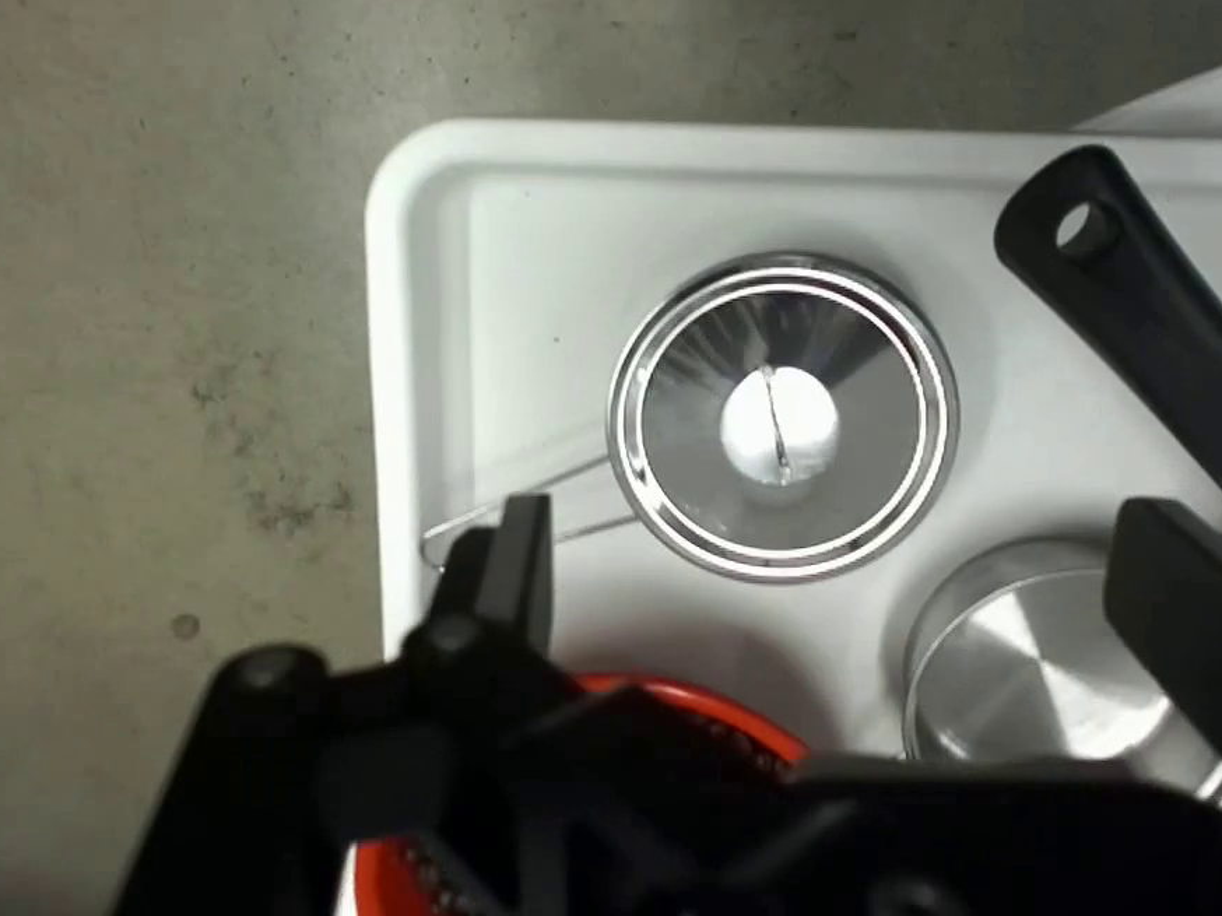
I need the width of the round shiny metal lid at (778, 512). 3.9 inches
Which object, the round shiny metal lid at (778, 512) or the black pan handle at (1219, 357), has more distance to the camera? The round shiny metal lid
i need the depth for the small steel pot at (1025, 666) 12.7 inches
